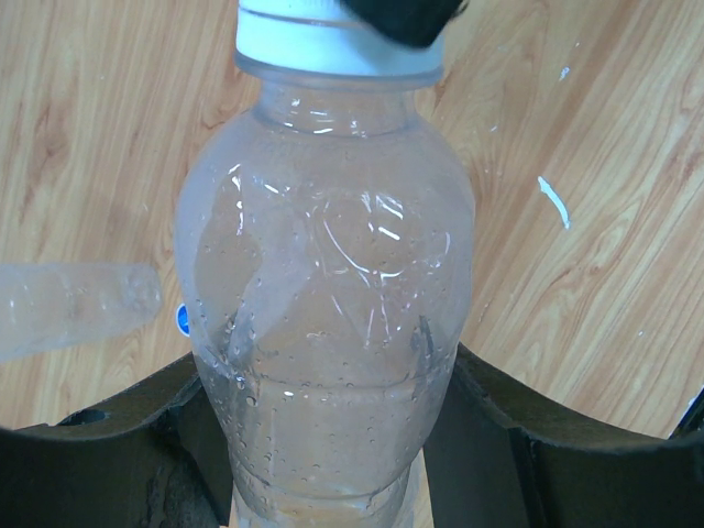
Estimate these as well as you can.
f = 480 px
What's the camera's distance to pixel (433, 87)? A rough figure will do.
30 cm
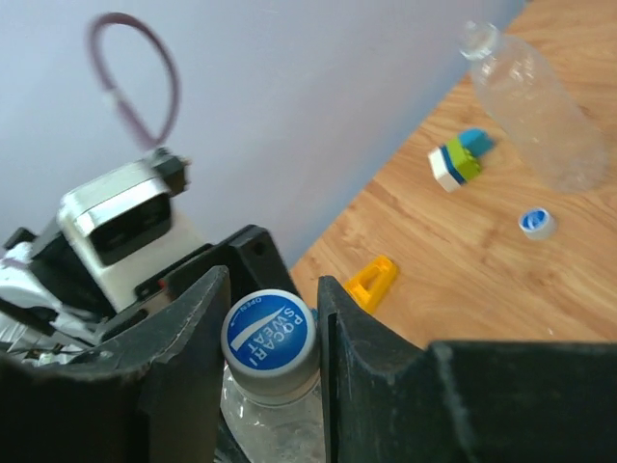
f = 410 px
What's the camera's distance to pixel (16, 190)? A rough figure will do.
65 cm
